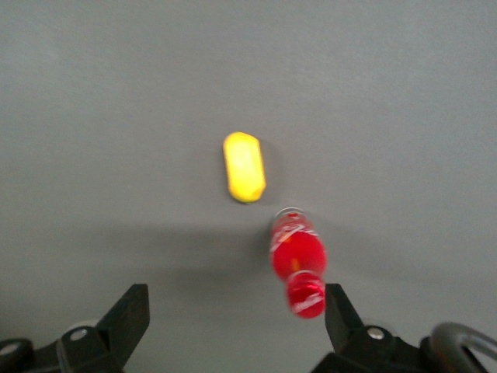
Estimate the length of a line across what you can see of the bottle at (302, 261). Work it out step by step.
Physical size ≈ 4.4 cm
Edges: (276, 272), (325, 252)
Size in the image = √((325 - 276)² + (272 - 252)²) = 53 px
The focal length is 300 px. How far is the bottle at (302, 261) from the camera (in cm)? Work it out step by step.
Distance from the camera = focal length · physical size / size in the image = 300 · 4.4 / 53 = 24.9 cm
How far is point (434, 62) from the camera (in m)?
0.344
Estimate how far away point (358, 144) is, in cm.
36.1
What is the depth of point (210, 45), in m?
0.349
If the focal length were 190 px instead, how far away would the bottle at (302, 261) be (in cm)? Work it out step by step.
Distance from the camera = focal length · physical size / size in the image = 190 · 4.4 / 53 = 15.8 cm
